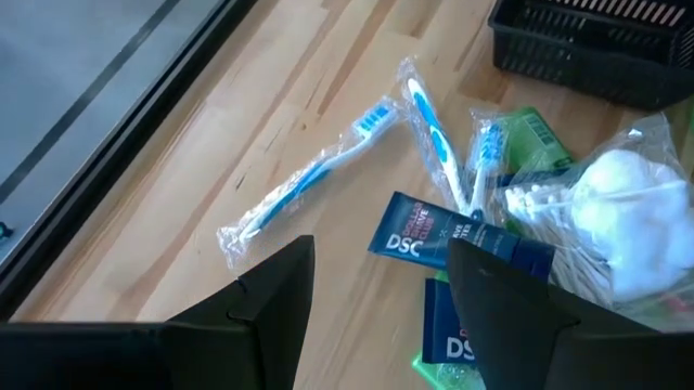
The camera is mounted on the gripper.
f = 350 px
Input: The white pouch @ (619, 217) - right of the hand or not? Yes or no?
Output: yes
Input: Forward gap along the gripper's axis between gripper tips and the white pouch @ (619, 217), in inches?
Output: 2.8 inches
